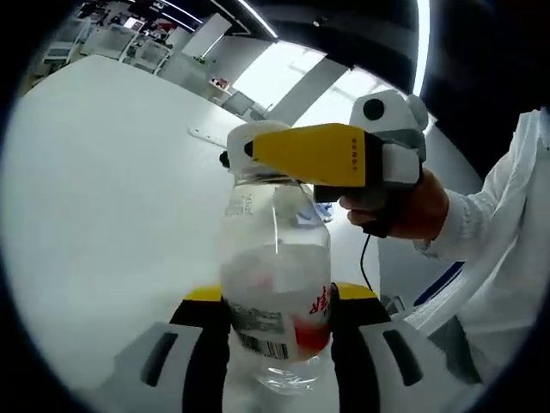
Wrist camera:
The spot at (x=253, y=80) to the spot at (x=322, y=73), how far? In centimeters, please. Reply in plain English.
The direct distance between the spot at (x=253, y=80) and the spot at (x=322, y=73) works out to 170.9 cm.
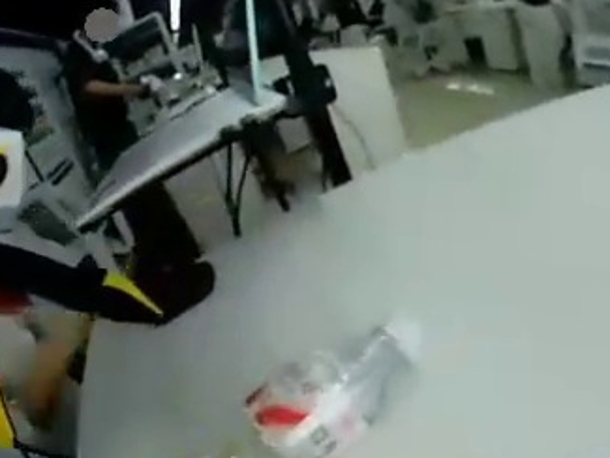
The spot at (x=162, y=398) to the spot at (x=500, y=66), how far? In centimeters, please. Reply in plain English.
The direct distance between the spot at (x=162, y=398) and the spot at (x=500, y=66) works out to 432.0 cm.
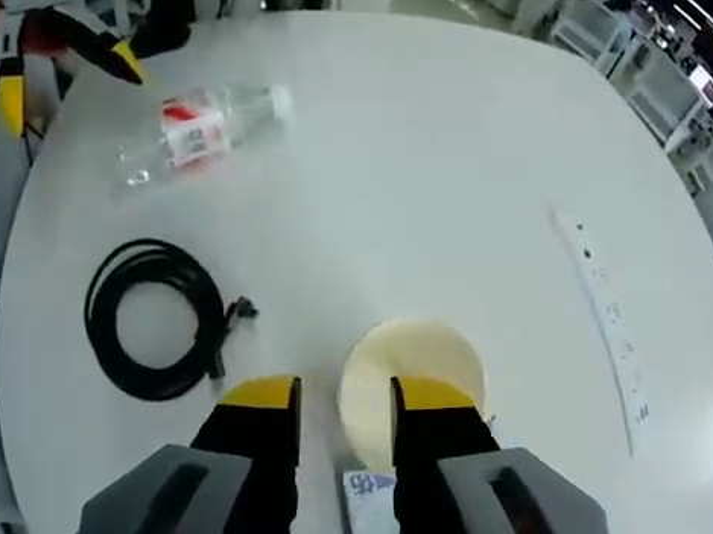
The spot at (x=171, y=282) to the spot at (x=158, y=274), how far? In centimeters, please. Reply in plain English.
The direct distance between the spot at (x=171, y=282) and the spot at (x=158, y=274) works out to 1.1 cm.
